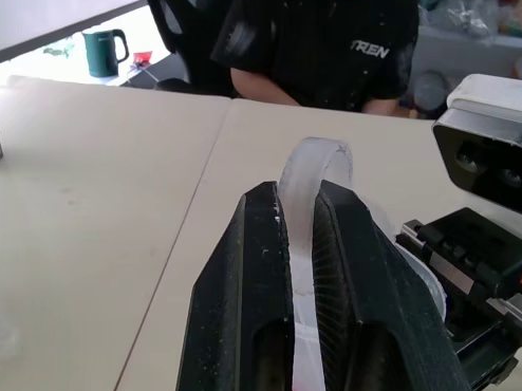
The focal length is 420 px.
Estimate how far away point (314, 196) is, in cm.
9.0
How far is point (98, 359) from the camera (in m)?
0.281
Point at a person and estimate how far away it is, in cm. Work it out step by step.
Location: (336, 8)
Endpoints: (230, 8), (417, 12)
Apparent size = sqrt((417 - 230)**2 + (12 - 8)**2) = 187 px
Physical size ~ 42.9 cm
Distance from the camera = focal length * physical size / apparent size = 420 * 42.9 / 187 = 96.4 cm
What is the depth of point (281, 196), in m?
0.093
